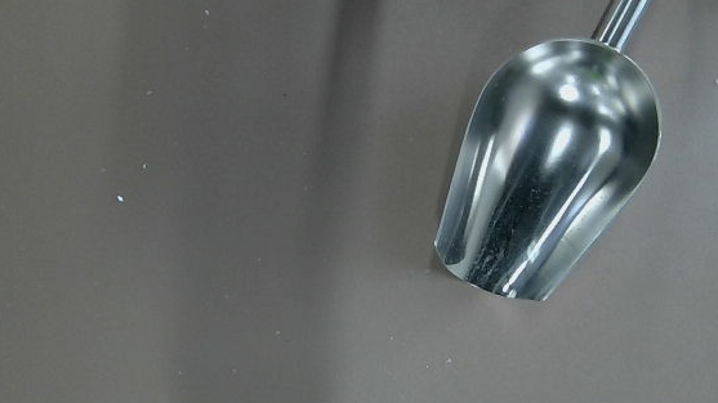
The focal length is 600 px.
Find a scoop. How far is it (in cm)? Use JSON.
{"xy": [551, 184], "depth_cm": 32.5}
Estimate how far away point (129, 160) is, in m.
0.34
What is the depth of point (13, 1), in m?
0.34
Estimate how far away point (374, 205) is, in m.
0.35
